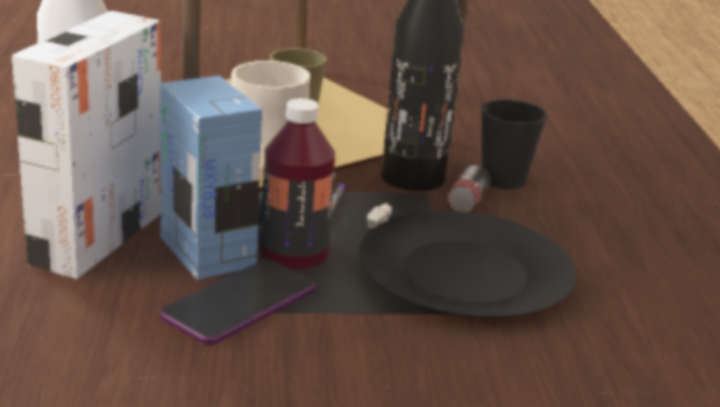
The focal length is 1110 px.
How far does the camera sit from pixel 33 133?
99.9 centimetres

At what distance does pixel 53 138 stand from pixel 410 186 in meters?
0.45

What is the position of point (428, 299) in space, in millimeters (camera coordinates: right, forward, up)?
(64, 1044, -90)

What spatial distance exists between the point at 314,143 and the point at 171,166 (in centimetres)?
14.2

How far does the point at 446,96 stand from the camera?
124.6 centimetres

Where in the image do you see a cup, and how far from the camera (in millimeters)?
(509, 140), 1275 millimeters

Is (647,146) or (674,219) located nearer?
(674,219)

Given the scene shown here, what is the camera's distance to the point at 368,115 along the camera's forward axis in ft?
4.83

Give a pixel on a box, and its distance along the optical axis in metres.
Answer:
(209, 174), 1.023 metres

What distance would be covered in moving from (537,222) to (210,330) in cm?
43.0

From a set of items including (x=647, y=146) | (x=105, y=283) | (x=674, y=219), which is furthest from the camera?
(x=647, y=146)

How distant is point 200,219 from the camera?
103.9 centimetres

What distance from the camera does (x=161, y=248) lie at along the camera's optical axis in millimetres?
1117

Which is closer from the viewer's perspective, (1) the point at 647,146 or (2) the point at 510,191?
(2) the point at 510,191

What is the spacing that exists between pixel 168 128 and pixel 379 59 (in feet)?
2.25

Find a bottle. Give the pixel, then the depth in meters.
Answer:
(425,71), 1.223 meters

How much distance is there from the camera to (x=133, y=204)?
1123 millimetres

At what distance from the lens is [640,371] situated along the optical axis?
3.235 feet

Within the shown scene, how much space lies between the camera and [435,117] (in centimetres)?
125.0

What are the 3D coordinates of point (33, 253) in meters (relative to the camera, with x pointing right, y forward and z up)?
(-0.316, 1.057, -0.048)
